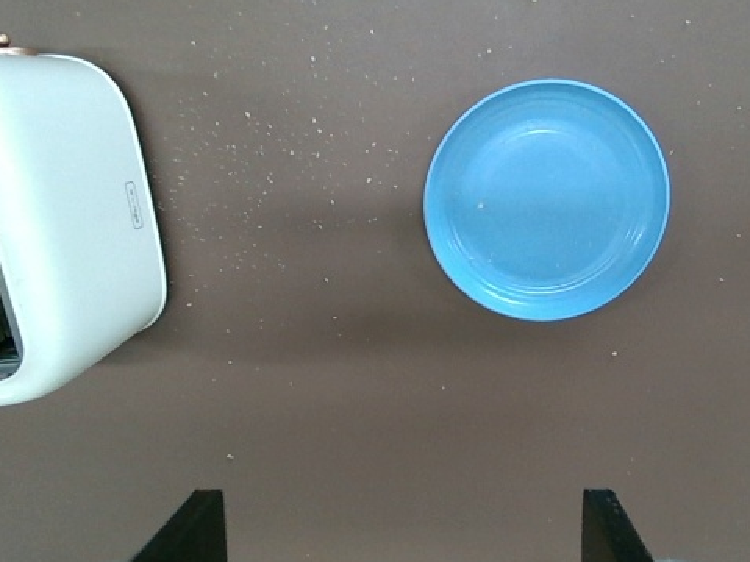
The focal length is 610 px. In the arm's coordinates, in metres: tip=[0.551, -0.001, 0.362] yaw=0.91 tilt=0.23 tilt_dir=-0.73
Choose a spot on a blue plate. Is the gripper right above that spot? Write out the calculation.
Blue plate: pixel (549, 177)
Where the gripper would land: (438, 213)
Gap right in the image ≈ 0.092 m
Gap up in the image ≈ 0.027 m
Image right, in the arm's axes = (cos(yaw), sin(yaw)) = (cos(0.91), sin(0.91)) = (0.614, 0.790)
Image up, in the arm's axes = (-sin(yaw), cos(yaw)) = (-0.790, 0.614)
Move = gap right · image right + gap up · image up = 0.092 · (0.614, 0.790) + 0.027 · (-0.790, 0.614) = (0.035, 0.089) m
Target = tip + move = (0.551, -0.001) + (0.035, 0.089) = (0.586, 0.088) m
Length of the move = √(0.035² + 0.089²) = 0.096 m
Lined up (within 0.02 m)? 0.096 ≥ 0.02, so no
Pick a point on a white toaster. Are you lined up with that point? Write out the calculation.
White toaster: pixel (52, 267)
Where the gripper would land: (438, 213)
Gap right in the image ≈ -0.238 m
Gap up in the image ≈ 0.000 m
Image right, in the arm's axes = (cos(yaw), sin(yaw)) = (cos(0.91), sin(0.91)) = (0.614, 0.790)
Image up, in the arm's axes = (-sin(yaw), cos(yaw)) = (-0.790, 0.614)
Move = gap right · image right + gap up · image up = -0.238 · (0.614, 0.790) + 0.000 · (-0.790, 0.614) = (-0.146, -0.188) m
Target = tip + move = (0.551, -0.001) + (-0.146, -0.188) = (0.405, -0.189) m
Length of the move = √((-0.146)² + (-0.188)²) = 0.238 m
Lined up (within 0.02 m)? 0.238 ≥ 0.02, so no
